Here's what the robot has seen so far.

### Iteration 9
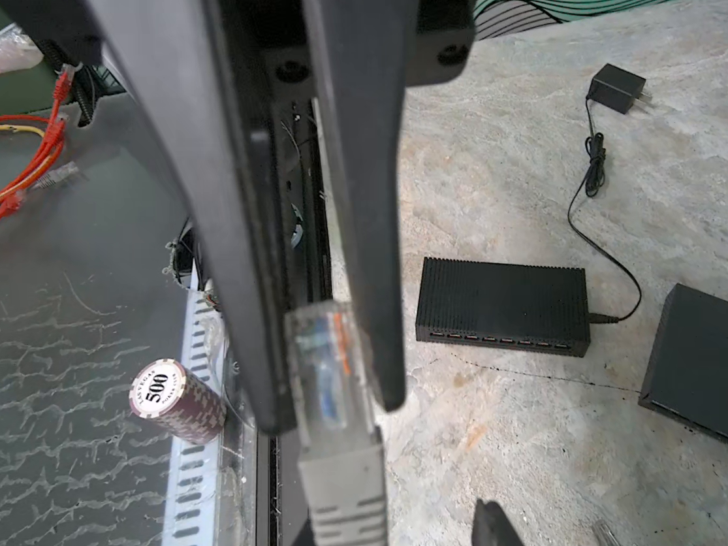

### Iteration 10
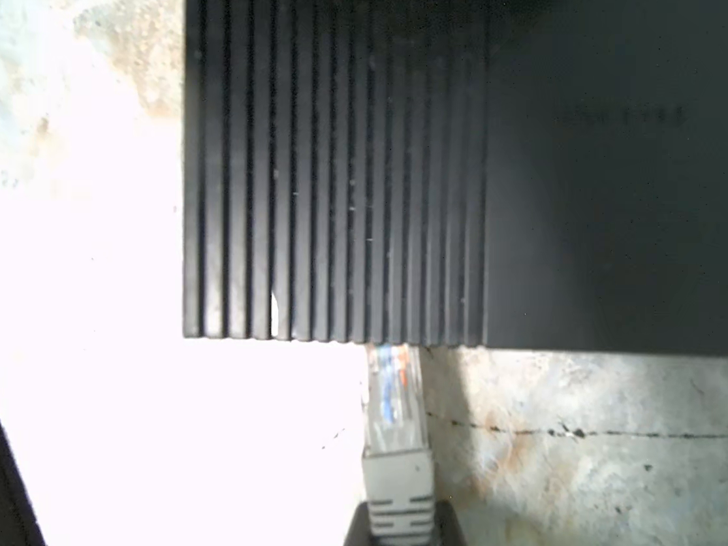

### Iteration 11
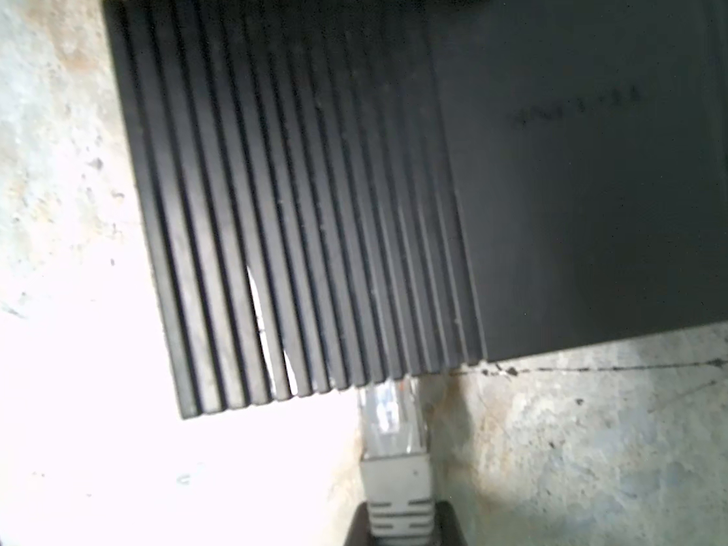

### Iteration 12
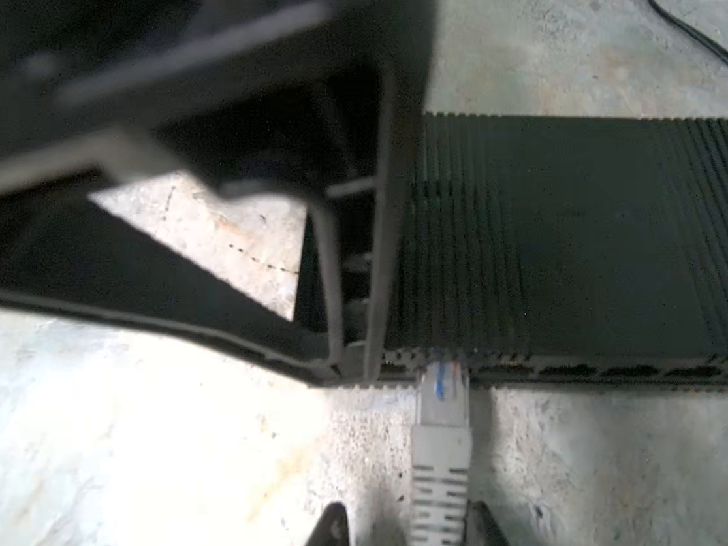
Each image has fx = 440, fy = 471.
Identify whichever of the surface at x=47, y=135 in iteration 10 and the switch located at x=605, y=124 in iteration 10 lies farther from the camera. the surface at x=47, y=135 in iteration 10
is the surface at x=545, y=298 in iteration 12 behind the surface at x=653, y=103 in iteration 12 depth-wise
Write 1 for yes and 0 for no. 0

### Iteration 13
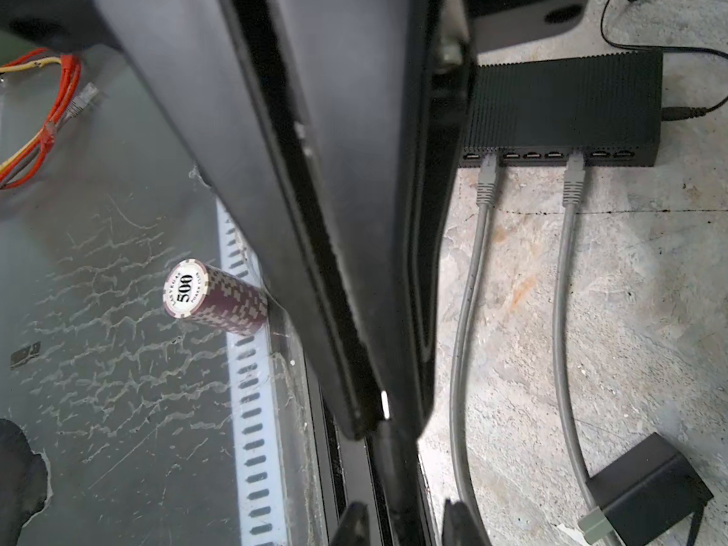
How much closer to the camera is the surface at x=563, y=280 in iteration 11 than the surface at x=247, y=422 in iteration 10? 0.038 metres

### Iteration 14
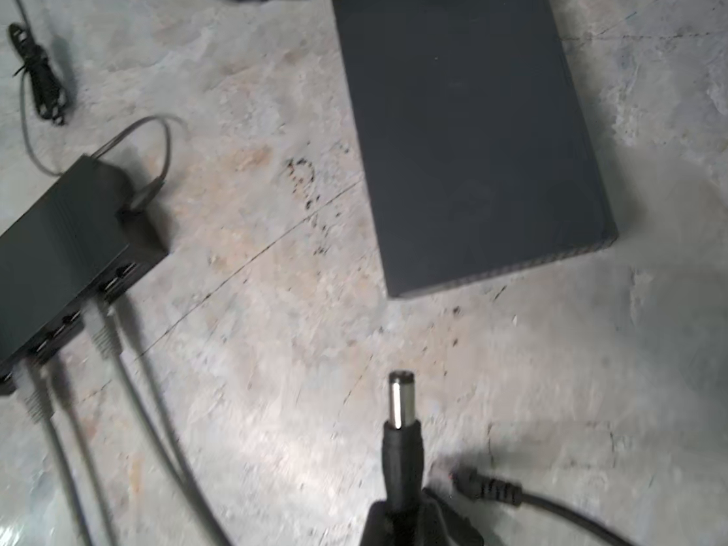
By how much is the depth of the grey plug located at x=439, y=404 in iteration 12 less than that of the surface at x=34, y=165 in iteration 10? 0.021 metres
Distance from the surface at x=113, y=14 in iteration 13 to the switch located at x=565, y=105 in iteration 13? 0.292 metres
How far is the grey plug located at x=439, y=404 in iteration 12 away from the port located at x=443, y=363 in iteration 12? 0.008 metres
